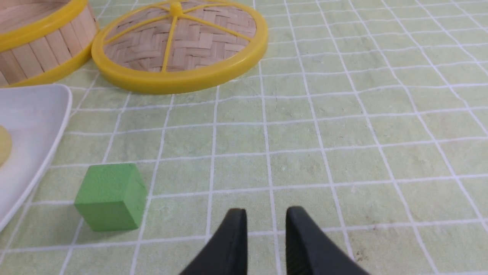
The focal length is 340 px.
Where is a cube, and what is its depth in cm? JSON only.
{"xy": [112, 192], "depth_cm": 23.6}
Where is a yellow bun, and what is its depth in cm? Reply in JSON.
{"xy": [5, 138], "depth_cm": 30.2}
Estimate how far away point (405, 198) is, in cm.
26.0
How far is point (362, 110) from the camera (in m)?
0.34
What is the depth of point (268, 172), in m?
0.29
